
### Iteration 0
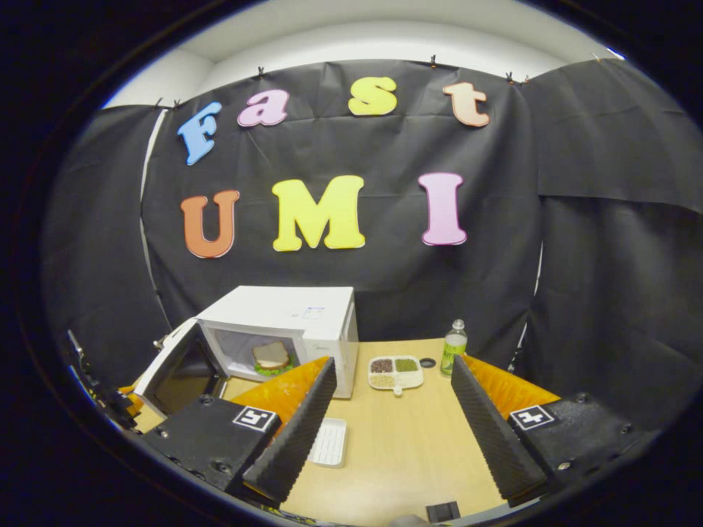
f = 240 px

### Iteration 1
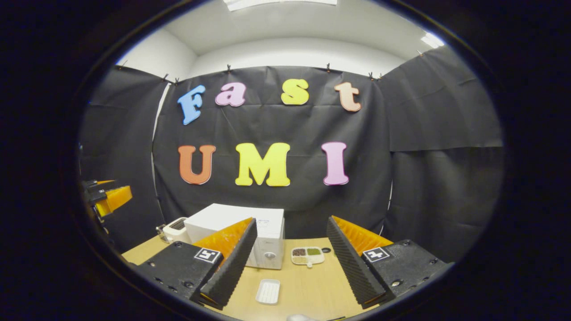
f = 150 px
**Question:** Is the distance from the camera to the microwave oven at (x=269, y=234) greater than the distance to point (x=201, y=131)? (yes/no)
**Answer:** no

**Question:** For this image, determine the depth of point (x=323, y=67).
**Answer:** approx. 91.7 cm

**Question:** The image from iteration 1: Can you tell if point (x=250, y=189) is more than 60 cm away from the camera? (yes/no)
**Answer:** yes

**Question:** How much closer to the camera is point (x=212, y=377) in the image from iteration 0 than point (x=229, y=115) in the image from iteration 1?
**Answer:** 36.1 cm

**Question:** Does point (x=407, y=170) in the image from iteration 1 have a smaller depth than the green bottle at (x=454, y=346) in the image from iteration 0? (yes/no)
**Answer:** no

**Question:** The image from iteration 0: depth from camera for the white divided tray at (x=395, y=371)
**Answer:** approx. 62.8 cm

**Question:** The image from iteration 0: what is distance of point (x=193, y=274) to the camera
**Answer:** approx. 93.7 cm

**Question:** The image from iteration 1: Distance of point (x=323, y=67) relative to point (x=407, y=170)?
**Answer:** approx. 111.6 cm

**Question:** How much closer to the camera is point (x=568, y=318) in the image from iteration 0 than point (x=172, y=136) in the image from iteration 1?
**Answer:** 27.5 cm

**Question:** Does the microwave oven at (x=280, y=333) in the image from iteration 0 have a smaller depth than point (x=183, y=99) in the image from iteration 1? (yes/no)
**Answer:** yes

